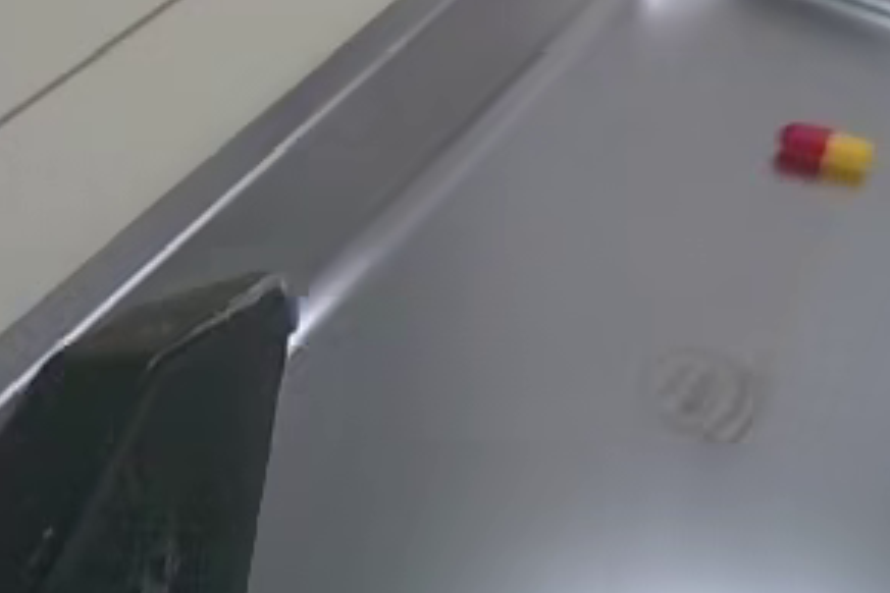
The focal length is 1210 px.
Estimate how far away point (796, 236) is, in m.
0.251
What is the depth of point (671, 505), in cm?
20.5
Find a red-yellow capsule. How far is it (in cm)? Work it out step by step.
Location: (818, 151)
Endpoints: (781, 144), (871, 162)
Size in pixels = sqrt((871 - 781)^2 + (162 - 144)^2) = 92 px
Actual size ≈ 2.0 cm
Depth = focal length * actual size / size in pixels = 1210 * 2.0 / 92 = 26.3 cm
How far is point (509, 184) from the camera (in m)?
0.256
